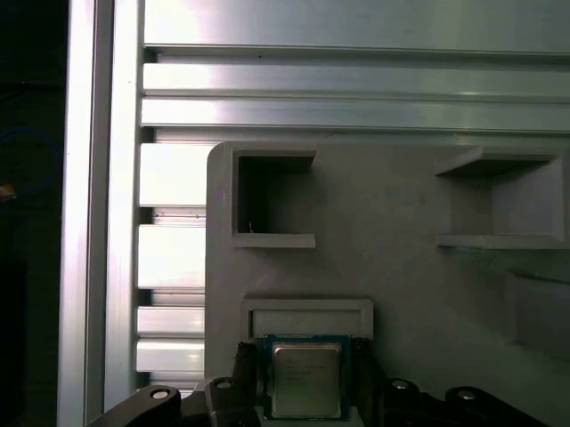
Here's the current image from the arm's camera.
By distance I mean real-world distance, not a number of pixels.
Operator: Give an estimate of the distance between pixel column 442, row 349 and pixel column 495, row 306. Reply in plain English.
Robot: Straight-line distance, pixel column 442, row 349 to pixel column 495, row 306: 33 mm.
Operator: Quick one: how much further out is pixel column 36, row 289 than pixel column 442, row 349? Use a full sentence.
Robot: The additional distance from the camera to pixel column 36, row 289, beyond pixel column 442, row 349, is 834 mm.
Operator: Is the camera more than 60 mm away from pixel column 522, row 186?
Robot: yes
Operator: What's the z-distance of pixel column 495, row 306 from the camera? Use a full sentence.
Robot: Pixel column 495, row 306 lies at roughly 165 mm from the camera.
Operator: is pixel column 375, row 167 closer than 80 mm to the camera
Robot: no
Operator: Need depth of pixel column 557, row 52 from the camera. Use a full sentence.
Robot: The depth of pixel column 557, row 52 is 176 mm.
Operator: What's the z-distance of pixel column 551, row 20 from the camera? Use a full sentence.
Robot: Relative to the camera, pixel column 551, row 20 sits at a depth of 176 mm.
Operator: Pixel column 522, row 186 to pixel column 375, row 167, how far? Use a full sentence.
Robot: The segment joining pixel column 522, row 186 and pixel column 375, row 167 has a length of 61 mm.
